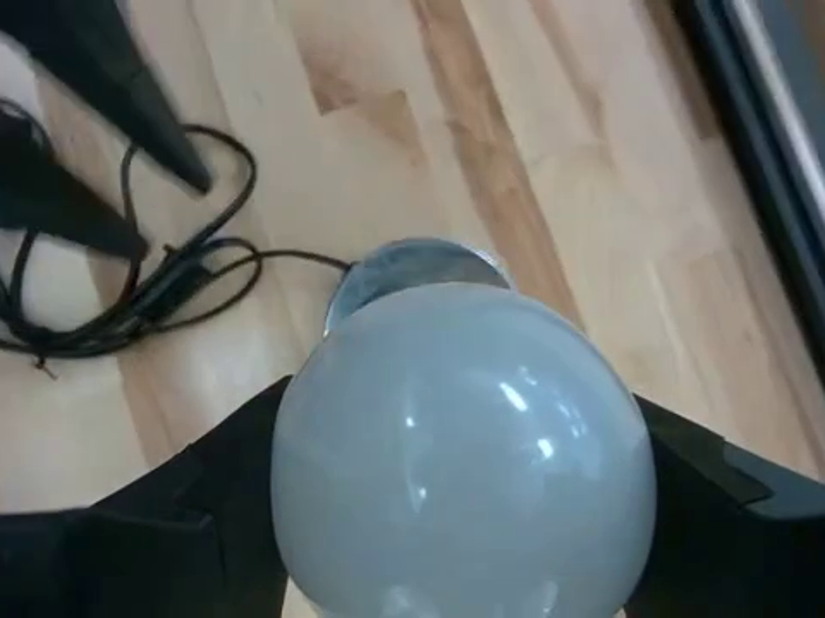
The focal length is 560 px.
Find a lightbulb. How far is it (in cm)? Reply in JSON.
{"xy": [461, 450], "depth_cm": 6.8}
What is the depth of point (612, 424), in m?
0.07
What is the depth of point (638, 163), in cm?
29.0
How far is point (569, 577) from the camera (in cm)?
6.8
